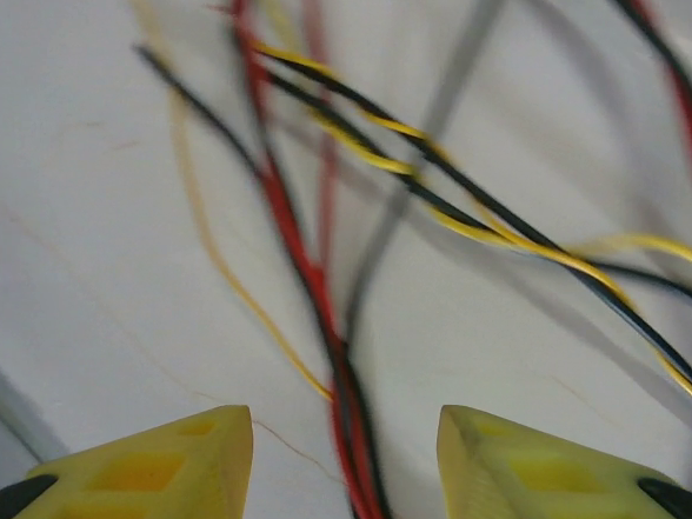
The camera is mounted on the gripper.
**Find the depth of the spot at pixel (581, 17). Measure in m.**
~0.131 meters

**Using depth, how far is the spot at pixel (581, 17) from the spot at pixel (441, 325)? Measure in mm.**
~97 millimeters

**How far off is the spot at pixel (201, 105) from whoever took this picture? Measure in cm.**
~15.8 centimeters

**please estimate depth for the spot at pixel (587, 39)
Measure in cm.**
~13.1 centimeters

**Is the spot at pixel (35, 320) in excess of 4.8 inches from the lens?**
Yep

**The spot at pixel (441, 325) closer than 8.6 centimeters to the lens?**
Nope

